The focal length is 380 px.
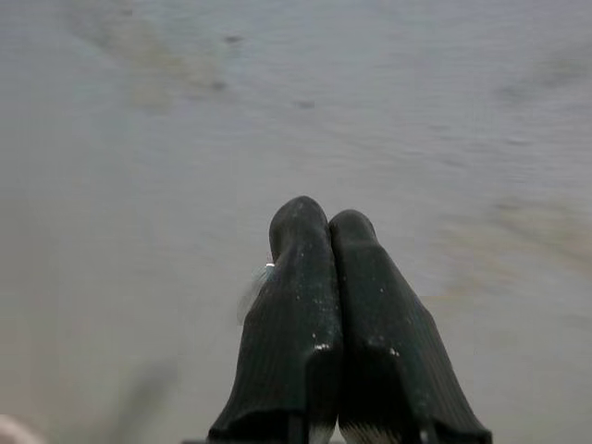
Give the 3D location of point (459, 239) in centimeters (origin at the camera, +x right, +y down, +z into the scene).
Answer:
(8.6, 1.0, 19.8)

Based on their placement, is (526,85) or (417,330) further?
(526,85)

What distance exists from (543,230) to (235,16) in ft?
0.605

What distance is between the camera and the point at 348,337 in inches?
2.39

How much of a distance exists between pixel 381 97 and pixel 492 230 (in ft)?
0.288

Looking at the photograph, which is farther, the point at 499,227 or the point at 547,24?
the point at 499,227

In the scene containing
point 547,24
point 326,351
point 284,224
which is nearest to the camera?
point 326,351

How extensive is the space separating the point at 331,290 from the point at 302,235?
16 millimetres

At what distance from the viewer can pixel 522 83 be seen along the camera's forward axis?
0.515 ft

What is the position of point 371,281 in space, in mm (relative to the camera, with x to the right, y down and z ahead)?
(13, 11, 66)

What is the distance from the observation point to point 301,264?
0.069 metres

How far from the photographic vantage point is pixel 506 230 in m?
0.188

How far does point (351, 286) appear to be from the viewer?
67mm

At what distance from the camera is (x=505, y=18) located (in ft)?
0.495

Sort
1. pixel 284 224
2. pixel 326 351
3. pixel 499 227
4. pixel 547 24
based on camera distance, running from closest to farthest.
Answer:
pixel 326 351, pixel 284 224, pixel 547 24, pixel 499 227

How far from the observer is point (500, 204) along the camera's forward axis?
0.183 metres

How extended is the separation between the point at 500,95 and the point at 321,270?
0.458ft

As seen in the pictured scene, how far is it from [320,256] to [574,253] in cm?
17.1

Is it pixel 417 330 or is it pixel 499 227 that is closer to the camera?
pixel 417 330

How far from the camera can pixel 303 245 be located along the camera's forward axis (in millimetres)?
75

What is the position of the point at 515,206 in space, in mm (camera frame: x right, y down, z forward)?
(106, -6, 181)

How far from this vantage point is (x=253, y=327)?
62 mm
